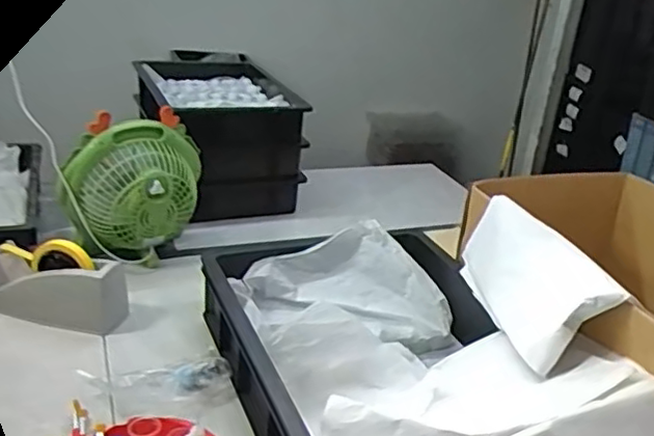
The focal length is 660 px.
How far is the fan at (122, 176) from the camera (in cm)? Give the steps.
Edge pixels: (146, 118), (146, 266)
Real size ~ 27.8 cm
Size in the image = 266 - 118 = 148 px
Distance = focal length * real size / size in the image = 660 * 27.8 / 148 = 124.0 cm
